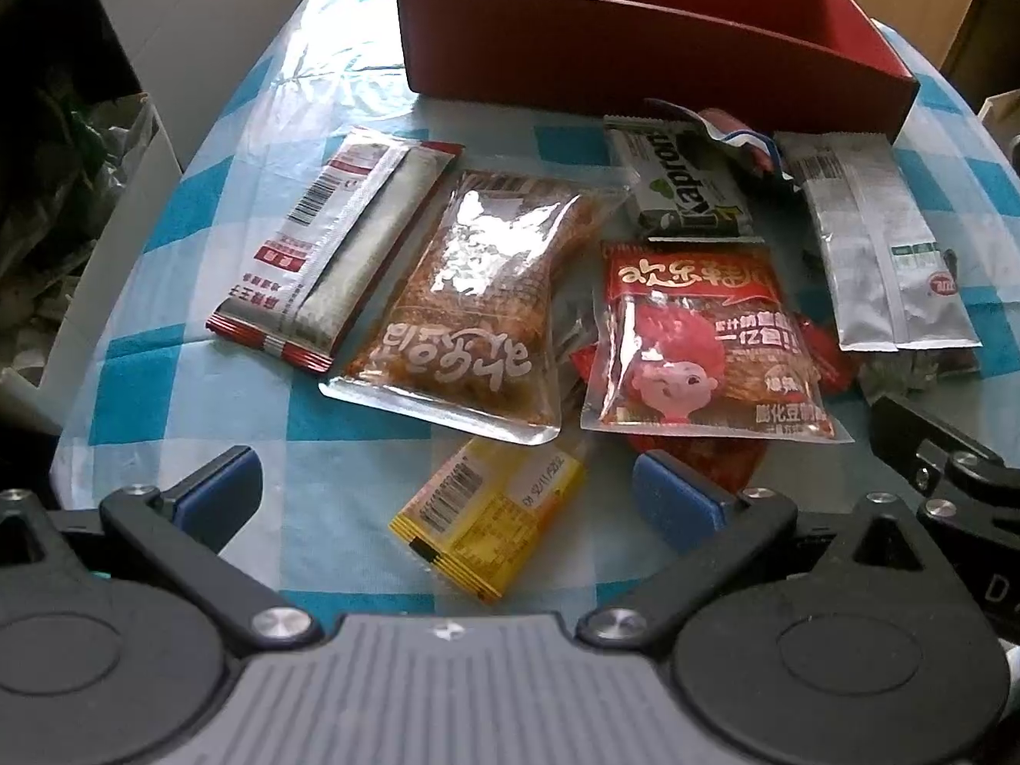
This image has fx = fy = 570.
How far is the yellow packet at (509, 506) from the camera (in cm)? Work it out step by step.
Actual size ≈ 4.2 cm
Endpoints: (445, 462), (545, 531)
Apparent size = √((545 − 445)² + (531 − 462)²) = 121 px
Depth = focal length × actual size / apparent size = 570 × 4.2 / 121 = 19.8 cm
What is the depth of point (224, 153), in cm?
30.8
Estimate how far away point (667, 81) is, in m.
0.27
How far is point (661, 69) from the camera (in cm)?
26.0
